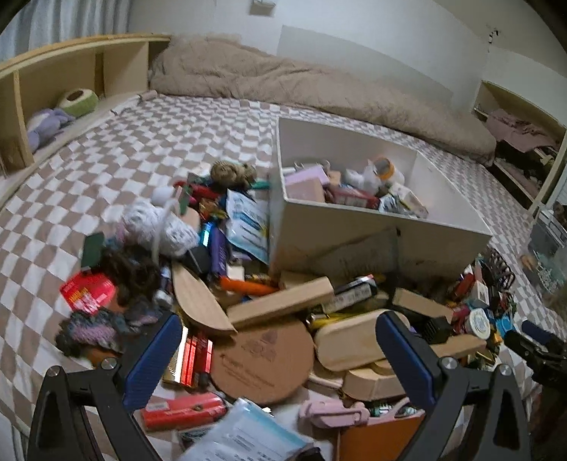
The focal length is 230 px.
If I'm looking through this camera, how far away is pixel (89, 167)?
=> ~338 mm
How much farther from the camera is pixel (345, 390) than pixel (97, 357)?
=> ~41 mm
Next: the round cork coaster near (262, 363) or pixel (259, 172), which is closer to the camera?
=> The round cork coaster near (262, 363)
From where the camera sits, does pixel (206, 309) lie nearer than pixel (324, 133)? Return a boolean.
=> True
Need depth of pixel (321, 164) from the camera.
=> ~435 mm
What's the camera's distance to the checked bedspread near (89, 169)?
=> ~333 mm
